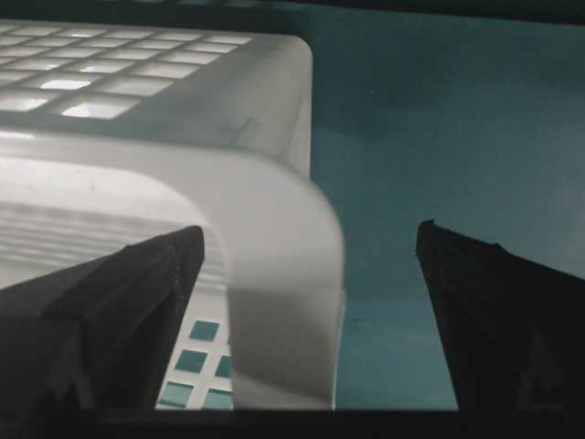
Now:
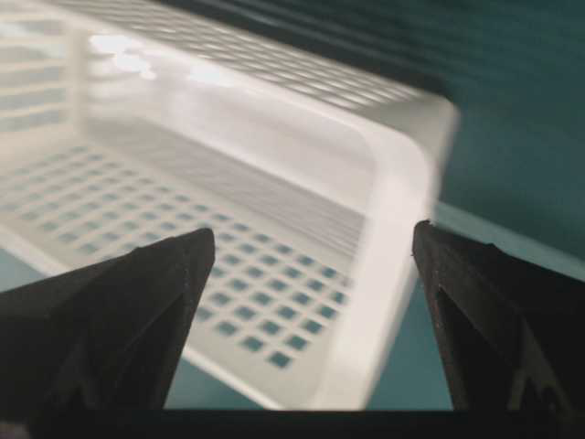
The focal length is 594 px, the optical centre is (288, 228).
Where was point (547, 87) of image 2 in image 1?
[372, 287]
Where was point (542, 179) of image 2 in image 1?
[397, 368]
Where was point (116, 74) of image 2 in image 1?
out of view
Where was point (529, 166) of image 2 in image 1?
[379, 359]
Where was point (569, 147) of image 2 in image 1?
[415, 337]
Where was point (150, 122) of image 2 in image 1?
out of view
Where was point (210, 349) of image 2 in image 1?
out of view
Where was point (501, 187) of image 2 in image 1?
[356, 380]
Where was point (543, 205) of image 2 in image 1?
[406, 389]
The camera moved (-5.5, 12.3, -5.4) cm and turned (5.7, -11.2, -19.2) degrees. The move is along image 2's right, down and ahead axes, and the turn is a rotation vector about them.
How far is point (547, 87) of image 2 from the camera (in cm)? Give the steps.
Match in image 1: (372, 287)
Lens distortion: small
Corrected for the turn = (372, 287) rotated by (-5.7, 11.2, 19.2) degrees = (459, 397)
Shift in y = 397 - 87 = 310 px
Pixels from centre = 397 - 228 = 169 px
Depth = (focal length * move down - pixels from centre * move ahead) / shift = (594 * 12.3 - 169 * (-5.4)) / 310 = (7306.2 - (-912.6)) / 310 = 8218.8 / 310 = 26.5 cm
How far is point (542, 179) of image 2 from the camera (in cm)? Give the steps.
Match in image 1: (397, 368)
Lens distortion: small
Corrected for the turn = (397, 368) rotated by (-5.7, 11.2, 19.2) degrees = (458, 491)
Shift in y = 491 - 179 = 312 px
Pixels from centre = 491 - 228 = 263 px
Depth = (focal length * move down - pixels from centre * move ahead) / shift = (594 * 12.3 - 263 * (-5.4)) / 312 = (7306.2 - (-1420.2)) / 312 = 8726.4 / 312 = 28.0 cm
